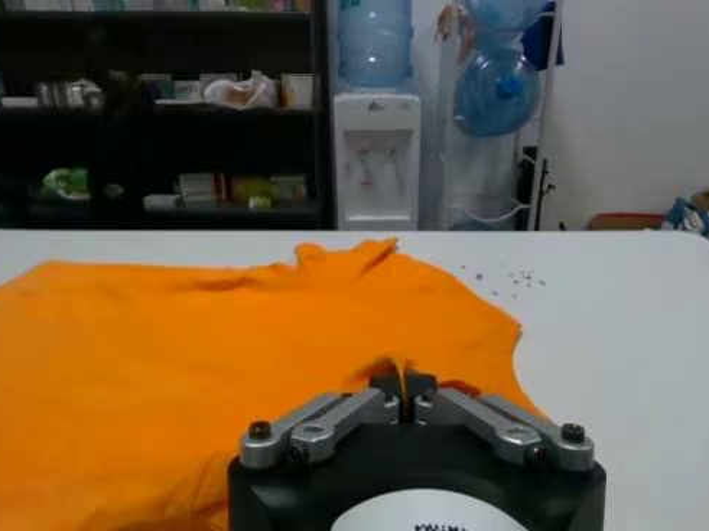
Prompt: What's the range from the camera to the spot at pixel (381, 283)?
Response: 52.3 cm

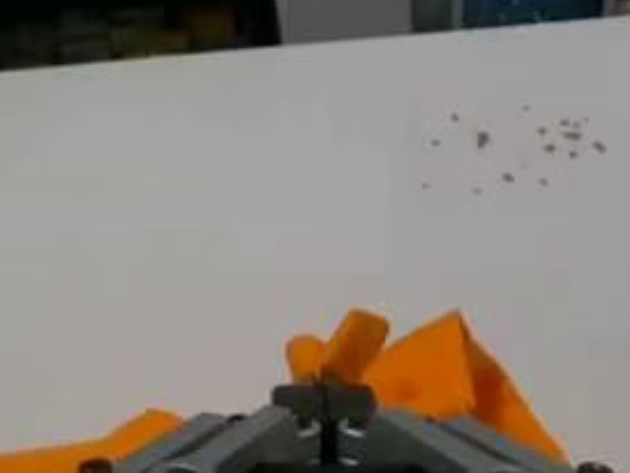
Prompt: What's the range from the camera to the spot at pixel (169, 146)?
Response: 51.9 cm

